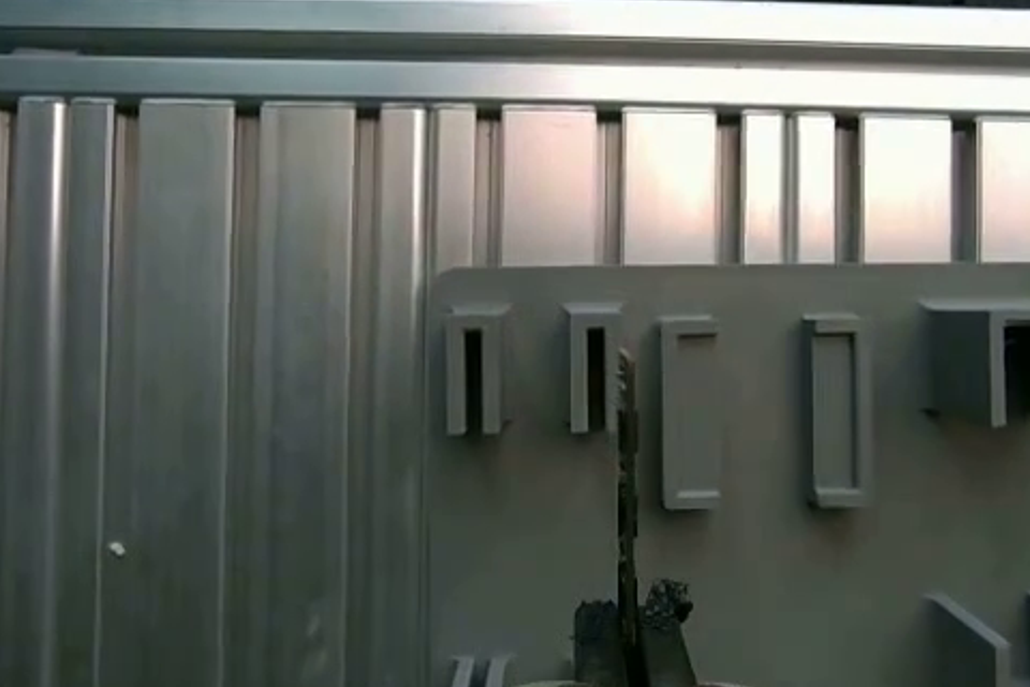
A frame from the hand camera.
one of the slotted holder blocks span across = 0.7 inches.
depth of the grey holder plate = 10.7 inches.
camera range to the slotted holder blocks = 10.4 inches.
est. length of one of the slotted holder blocks = 2.4 inches.
